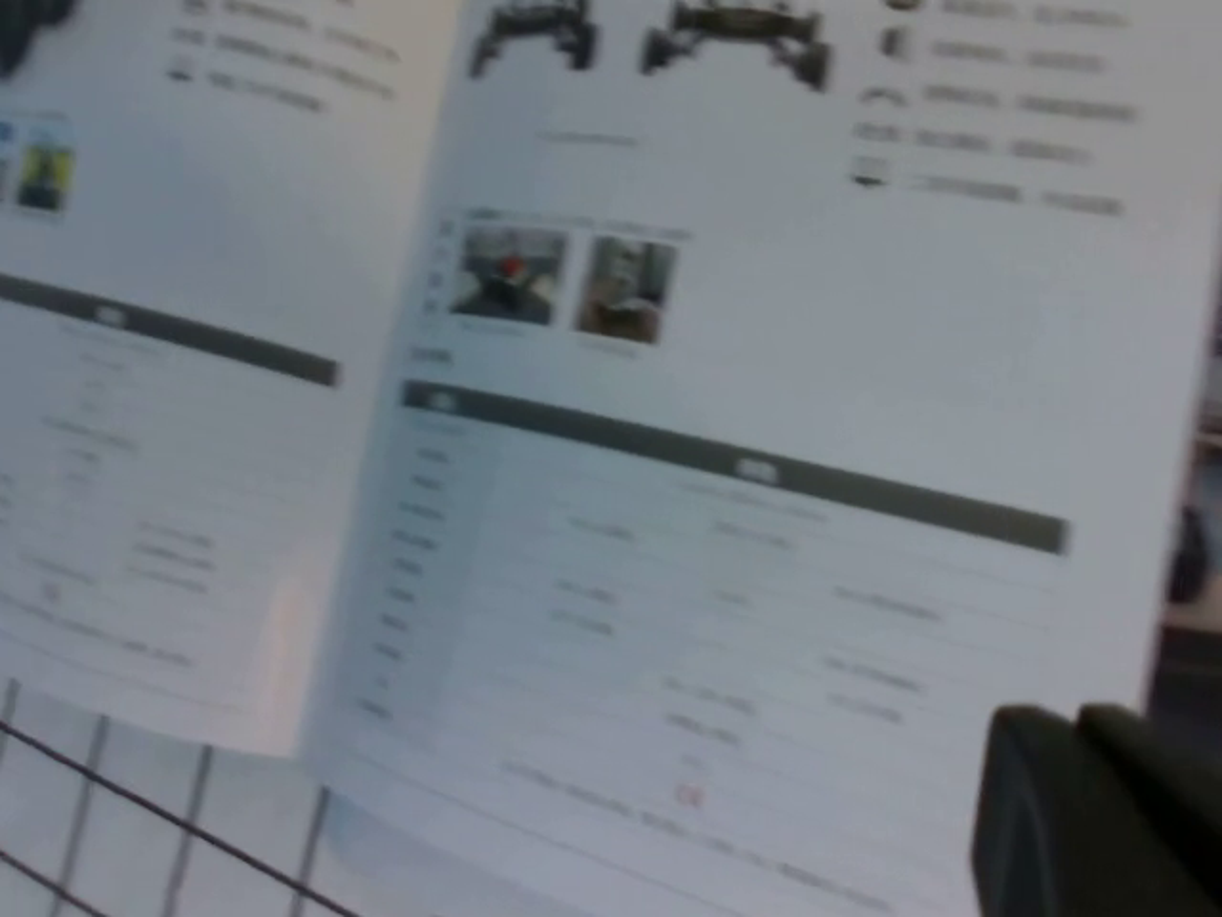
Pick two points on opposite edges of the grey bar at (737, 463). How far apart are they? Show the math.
True span ≈ 18.0 cm
Edge pixels: (404, 387), (1065, 538)
Apparent span = √((1065 − 404)² + (538 − 387)²) = 678 px
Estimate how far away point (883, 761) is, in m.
0.258
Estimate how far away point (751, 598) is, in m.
0.273
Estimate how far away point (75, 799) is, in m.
0.387
